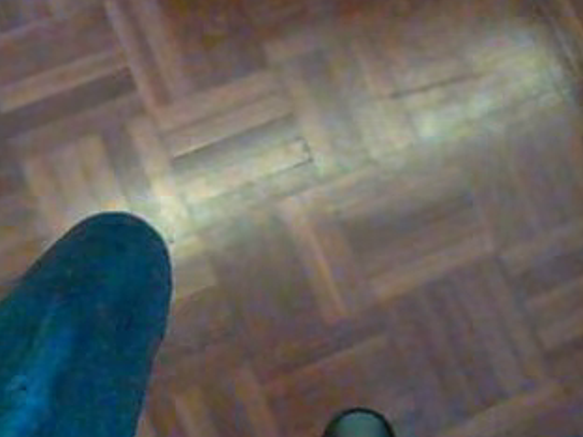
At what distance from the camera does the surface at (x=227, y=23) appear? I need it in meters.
0.708

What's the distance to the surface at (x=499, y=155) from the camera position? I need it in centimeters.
68.2

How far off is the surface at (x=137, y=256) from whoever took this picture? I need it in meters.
0.093

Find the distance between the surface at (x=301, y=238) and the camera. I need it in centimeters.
67.1

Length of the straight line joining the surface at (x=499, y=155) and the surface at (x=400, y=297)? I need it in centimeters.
16.2

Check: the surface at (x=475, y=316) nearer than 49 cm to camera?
No.

